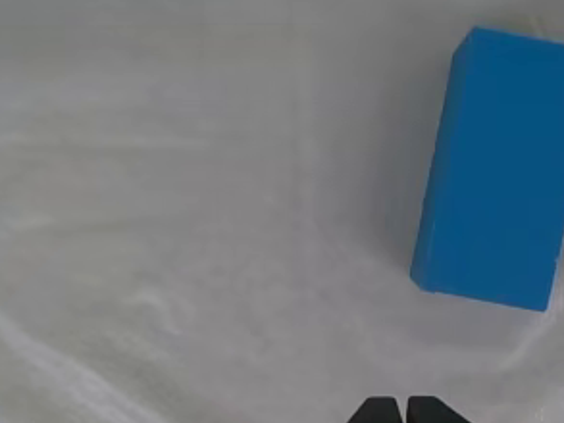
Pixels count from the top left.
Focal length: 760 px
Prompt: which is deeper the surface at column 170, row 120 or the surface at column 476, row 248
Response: the surface at column 170, row 120

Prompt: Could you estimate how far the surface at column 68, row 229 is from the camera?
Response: ~27.3 cm

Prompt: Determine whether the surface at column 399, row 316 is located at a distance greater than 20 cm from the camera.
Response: yes

